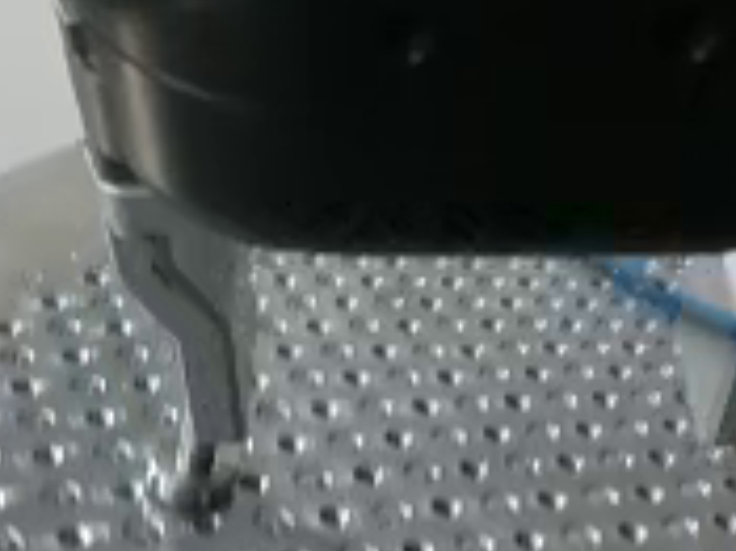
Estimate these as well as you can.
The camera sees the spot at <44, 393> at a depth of 299 mm.
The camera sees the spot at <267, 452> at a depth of 296 mm.
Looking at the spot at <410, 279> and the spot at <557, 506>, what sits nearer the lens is the spot at <557, 506>.
